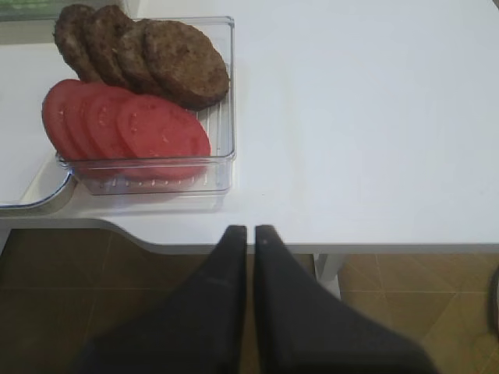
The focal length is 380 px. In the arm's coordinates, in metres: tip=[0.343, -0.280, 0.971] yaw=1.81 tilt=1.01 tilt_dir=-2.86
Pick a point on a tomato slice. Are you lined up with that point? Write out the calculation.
Tomato slice: at (54, 103)
Where the gripper would land if lowered straight down: (265, 356)
Gap right in the picture ≈ -0.153 m
Gap up in the picture ≈ 0.162 m
Picture right, in the arm's axes = (cos(yaw), sin(yaw)) = (cos(1.81), sin(1.81)) = (-0.237, 0.972)
Picture up, in the arm's axes = (-sin(yaw), cos(yaw)) = (-0.972, -0.237)
Move = gap right × picture right + gap up × picture up = -0.153 × (-0.237, 0.972) + 0.162 × (-0.972, -0.237) = (-0.121, -0.187) m
Goal = tip + move = (0.343, -0.280) + (-0.121, -0.187) = (0.222, -0.467) m
Length of the move = √((-0.121)² + (-0.187)²) = 0.223 m
Lined up (within 0.02 m)? 0.223 ≥ 0.02, so no
